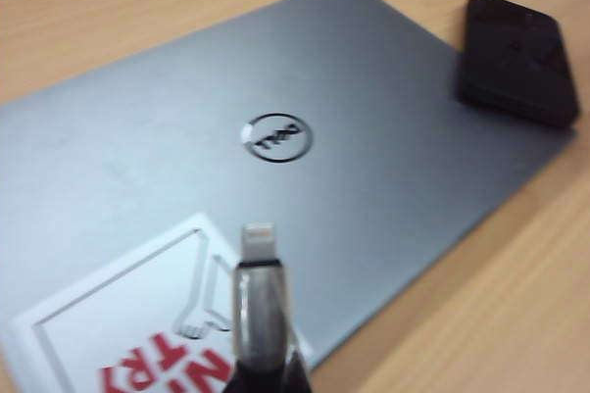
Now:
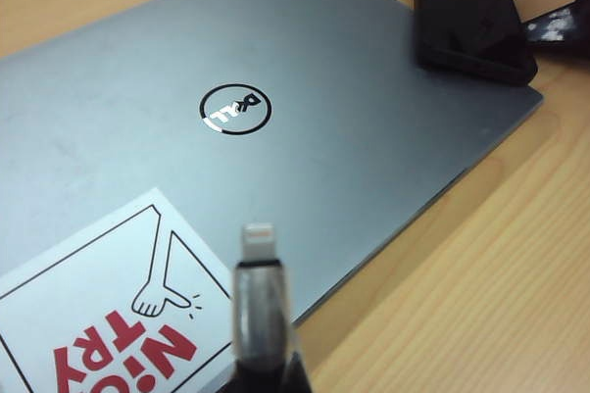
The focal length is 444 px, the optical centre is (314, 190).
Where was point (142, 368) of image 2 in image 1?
[184, 390]
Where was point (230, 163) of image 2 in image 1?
[270, 190]
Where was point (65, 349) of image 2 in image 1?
[110, 368]
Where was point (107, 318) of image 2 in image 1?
[151, 339]
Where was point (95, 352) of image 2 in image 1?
[139, 372]
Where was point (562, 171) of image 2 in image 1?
out of view
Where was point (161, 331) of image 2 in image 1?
[202, 354]
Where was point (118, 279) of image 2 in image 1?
[162, 301]
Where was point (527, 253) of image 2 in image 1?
[563, 291]
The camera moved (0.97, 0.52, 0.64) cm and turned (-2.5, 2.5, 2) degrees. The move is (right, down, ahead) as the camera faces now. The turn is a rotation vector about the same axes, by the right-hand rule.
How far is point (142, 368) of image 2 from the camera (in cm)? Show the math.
In image 1: (184, 390)
Lens distortion: small
With the camera's turn undone = (184, 390) rotated by (2.5, -2.5, -2) degrees = (172, 374)
Disparity in x = 172 - 142 = 30 px
Pixels from centre = 172 - 314 = -142 px
Depth = (focal length * move right - pixels from centre * move ahead) / disparity = (444 * 0.97 - (-142) * 0.64) / 30 = (430.68 - (-90.88)) / 30 = 521.56 / 30 = 17.4 cm
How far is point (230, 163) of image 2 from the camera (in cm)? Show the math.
In image 1: (270, 190)
Lens distortion: small
With the camera's turn undone = (270, 190) rotated by (2.5, -2.5, -2) degrees = (250, 172)
Disparity in x = 250 - 230 = 20 px
Pixels from centre = 250 - 314 = -64 px
Depth = (focal length * move right - pixels from centre * move ahead) / disparity = (444 * 0.97 - (-64) * 0.64) / 20 = (430.68 - (-40.96)) / 20 = 471.64 / 20 = 23.6 cm
